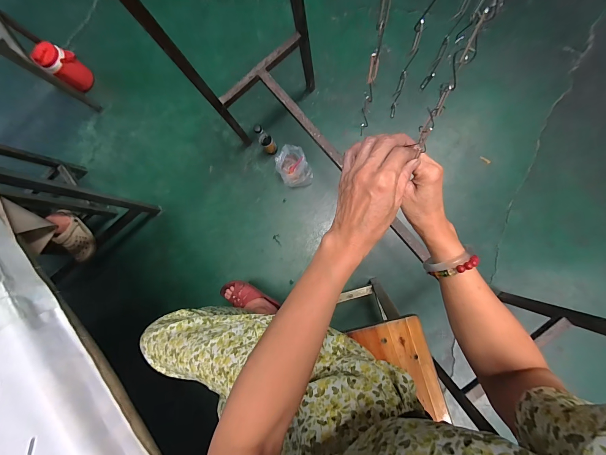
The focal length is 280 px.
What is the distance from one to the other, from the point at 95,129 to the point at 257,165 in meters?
0.912

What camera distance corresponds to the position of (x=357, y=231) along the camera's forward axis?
29.2cm

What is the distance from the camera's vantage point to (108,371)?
0.530 metres

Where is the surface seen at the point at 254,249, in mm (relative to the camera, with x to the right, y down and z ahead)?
(-215, 98, 1233)

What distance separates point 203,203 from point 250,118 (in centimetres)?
44.9

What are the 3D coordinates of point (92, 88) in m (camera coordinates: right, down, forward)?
(-1.069, -0.703, 1.411)

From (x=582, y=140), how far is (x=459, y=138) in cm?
41.1

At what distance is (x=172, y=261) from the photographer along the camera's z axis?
4.115ft

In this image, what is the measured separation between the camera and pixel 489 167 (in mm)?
1126

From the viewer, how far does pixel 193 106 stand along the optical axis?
130.4 centimetres

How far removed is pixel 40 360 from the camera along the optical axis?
18.74 inches

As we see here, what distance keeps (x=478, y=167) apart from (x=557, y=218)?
36.6 cm

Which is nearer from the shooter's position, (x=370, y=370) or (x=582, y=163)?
(x=370, y=370)

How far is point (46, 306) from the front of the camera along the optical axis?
1.727ft

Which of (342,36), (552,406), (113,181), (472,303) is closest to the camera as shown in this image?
(552,406)

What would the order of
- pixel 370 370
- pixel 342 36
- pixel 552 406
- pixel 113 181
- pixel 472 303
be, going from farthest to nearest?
pixel 113 181 → pixel 342 36 → pixel 370 370 → pixel 472 303 → pixel 552 406

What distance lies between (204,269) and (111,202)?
1.475 ft

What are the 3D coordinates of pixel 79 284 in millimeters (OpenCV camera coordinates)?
(-929, 238, 1160)

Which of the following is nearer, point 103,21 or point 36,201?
point 36,201

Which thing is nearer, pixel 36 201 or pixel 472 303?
pixel 472 303

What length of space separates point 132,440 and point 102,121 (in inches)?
59.64

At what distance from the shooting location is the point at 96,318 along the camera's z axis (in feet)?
3.732

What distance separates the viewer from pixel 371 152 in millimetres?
296
